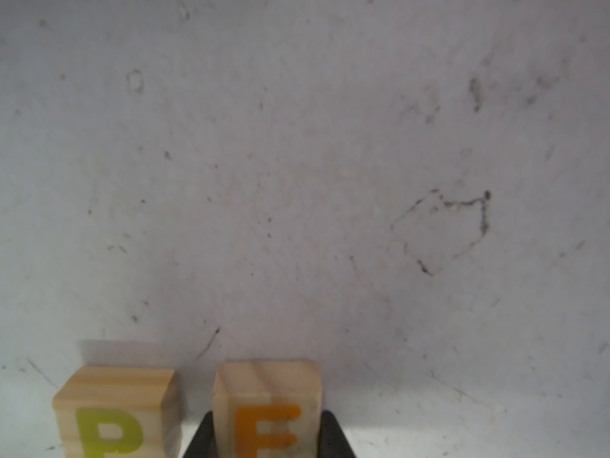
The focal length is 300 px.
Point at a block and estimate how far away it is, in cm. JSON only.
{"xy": [267, 396], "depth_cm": 8.0}
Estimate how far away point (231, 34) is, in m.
0.066
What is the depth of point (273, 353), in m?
0.092
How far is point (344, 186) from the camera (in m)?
0.076
